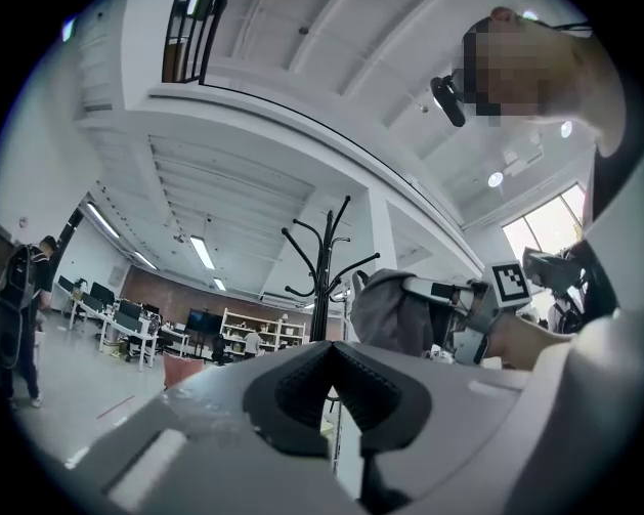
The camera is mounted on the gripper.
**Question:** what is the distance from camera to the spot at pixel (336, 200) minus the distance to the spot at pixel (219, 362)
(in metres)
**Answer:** about -1.64 m

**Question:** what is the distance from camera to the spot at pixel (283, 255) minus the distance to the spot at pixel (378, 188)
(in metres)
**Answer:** about 1.22 m

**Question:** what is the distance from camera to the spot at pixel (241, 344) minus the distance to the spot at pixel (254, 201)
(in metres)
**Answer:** about 1.97 m

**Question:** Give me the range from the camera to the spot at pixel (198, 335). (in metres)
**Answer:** about 3.31 m

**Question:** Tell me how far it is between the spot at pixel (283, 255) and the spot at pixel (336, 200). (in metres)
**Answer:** about 1.31 m

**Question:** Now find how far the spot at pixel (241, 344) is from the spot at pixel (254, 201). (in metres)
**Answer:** about 3.90 m

